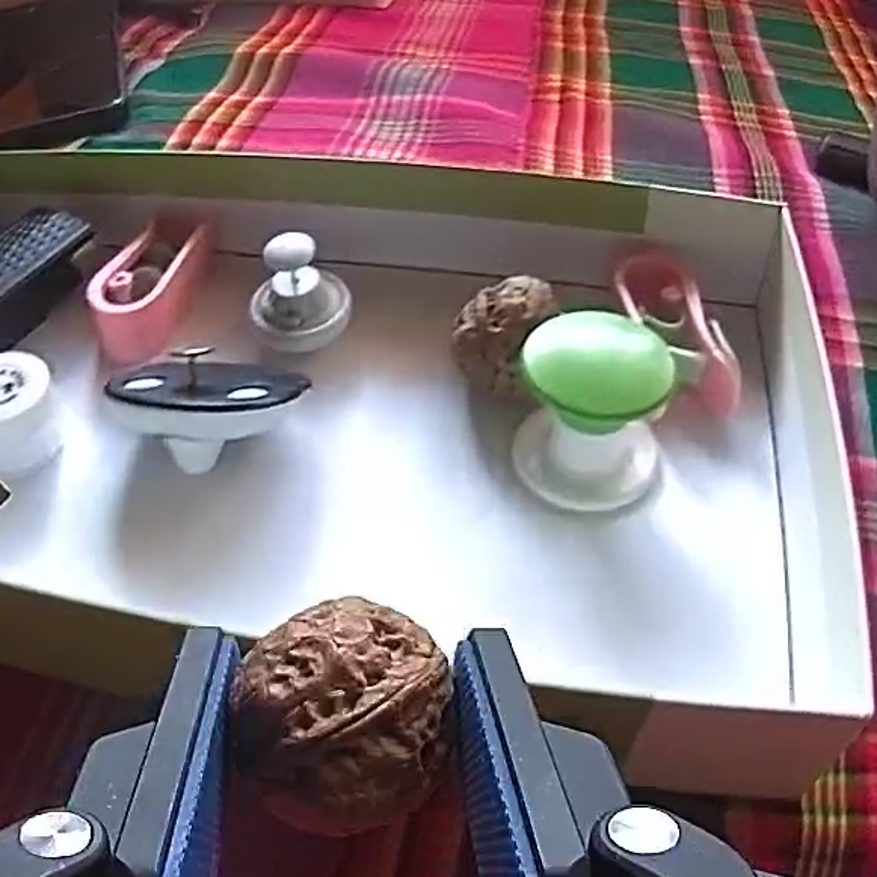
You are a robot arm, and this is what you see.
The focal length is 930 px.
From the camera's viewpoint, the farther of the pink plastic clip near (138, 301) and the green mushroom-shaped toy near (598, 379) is the pink plastic clip.
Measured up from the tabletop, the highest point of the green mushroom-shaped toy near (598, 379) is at three centimetres.
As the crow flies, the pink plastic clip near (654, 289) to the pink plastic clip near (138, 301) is fourteen centimetres.
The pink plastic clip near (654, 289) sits twenty-three centimetres from the camera.
